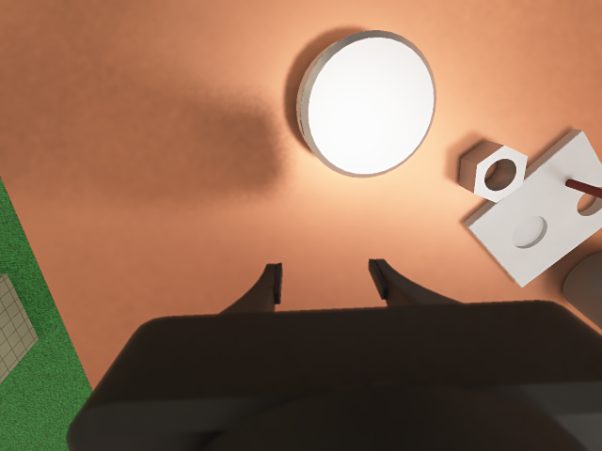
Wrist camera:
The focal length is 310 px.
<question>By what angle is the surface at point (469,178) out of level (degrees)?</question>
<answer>90</answer>
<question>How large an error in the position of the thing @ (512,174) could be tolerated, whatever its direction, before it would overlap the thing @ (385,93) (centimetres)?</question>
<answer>5</answer>
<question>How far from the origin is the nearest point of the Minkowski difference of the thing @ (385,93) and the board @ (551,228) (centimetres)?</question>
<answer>10</answer>
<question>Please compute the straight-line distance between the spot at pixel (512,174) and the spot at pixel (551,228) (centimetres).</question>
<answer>8</answer>
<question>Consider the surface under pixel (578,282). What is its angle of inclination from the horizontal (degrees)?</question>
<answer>85</answer>
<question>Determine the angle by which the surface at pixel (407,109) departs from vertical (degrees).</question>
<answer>90</answer>
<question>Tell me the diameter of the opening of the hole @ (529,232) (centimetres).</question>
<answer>3</answer>
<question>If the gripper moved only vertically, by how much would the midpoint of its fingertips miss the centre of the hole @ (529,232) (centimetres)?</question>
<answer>21</answer>
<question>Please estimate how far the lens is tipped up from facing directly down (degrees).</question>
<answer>26</answer>
